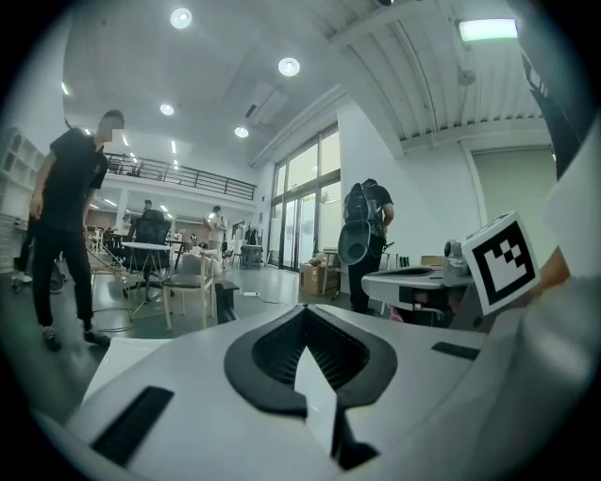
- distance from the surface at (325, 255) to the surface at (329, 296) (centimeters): 73.8
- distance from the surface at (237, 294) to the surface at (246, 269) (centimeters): 224.1
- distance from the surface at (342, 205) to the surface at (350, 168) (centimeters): 80.2
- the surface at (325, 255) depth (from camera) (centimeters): 253.9
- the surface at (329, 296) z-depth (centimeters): 215.0
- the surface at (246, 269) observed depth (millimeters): 4045
